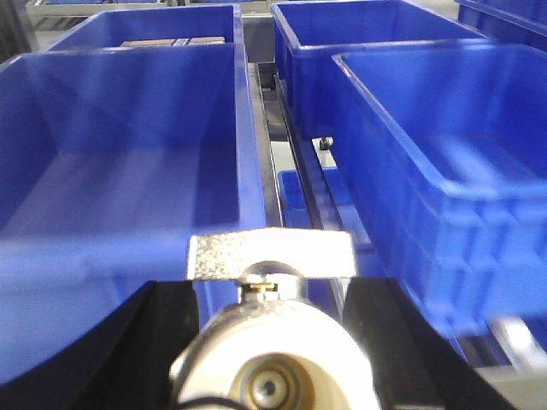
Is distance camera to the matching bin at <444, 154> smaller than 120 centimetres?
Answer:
Yes
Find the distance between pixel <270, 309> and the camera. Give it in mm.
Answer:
99 millimetres
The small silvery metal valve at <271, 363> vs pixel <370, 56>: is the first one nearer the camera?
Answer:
Yes
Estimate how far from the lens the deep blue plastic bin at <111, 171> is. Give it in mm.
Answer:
650 millimetres
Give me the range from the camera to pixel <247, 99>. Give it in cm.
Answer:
45.9 centimetres
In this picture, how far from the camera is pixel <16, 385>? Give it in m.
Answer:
0.069 metres
